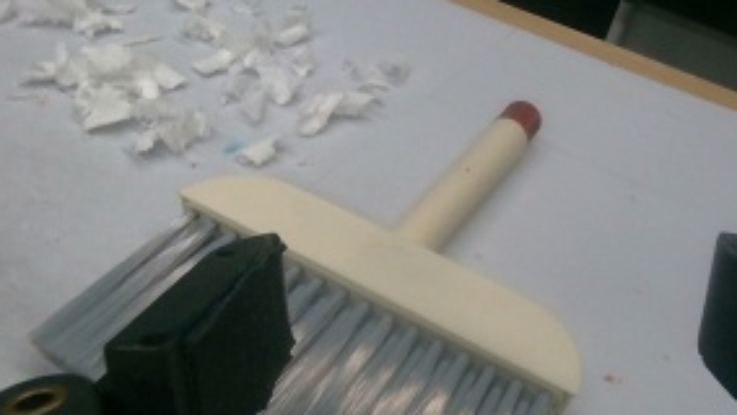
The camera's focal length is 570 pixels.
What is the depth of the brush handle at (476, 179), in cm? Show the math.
Actual size ≈ 2.1 cm
Opposite edges: (458, 162), (490, 193)
Size in the image = sqrt((490 - 458)^2 + (193 - 162)^2) = 45 px
Distance from the camera = focal length * actual size / size in the image = 570 * 2.1 / 45 = 26.6 cm
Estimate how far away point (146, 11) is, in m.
0.356
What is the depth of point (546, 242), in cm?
26.7
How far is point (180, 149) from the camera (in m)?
0.262
